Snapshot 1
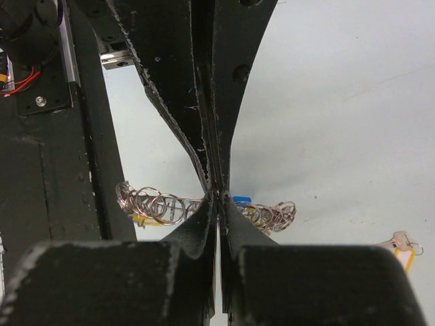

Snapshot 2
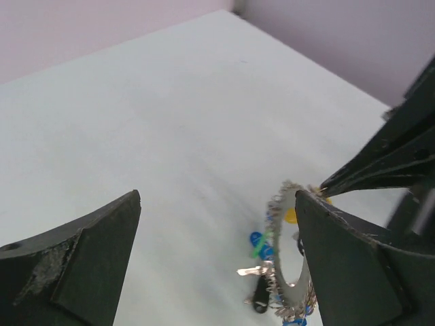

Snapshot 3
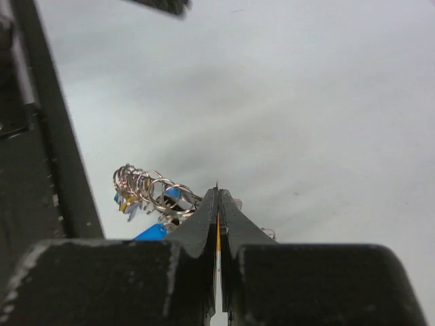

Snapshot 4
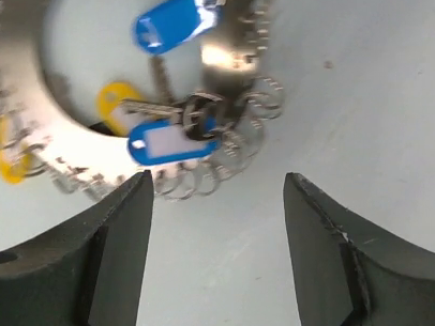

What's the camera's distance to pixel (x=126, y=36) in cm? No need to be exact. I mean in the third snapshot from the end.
64 cm
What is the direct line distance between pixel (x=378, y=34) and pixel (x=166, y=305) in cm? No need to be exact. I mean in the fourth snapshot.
20 cm
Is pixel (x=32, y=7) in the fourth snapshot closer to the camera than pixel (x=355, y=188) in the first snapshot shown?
yes
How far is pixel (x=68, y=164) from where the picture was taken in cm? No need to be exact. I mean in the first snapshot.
36 cm
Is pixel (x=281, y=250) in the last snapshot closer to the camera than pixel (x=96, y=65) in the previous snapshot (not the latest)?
yes
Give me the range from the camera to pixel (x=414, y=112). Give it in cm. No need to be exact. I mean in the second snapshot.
18 cm
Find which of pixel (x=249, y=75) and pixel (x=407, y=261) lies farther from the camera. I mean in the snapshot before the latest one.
pixel (x=249, y=75)
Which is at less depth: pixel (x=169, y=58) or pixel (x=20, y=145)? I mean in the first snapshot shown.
pixel (x=169, y=58)
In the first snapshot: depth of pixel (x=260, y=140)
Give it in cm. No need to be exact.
39 cm
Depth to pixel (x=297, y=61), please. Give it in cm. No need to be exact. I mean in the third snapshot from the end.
72 cm
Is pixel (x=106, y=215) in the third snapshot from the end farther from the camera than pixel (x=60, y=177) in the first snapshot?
no
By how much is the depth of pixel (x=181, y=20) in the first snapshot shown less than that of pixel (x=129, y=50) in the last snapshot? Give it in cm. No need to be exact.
14 cm
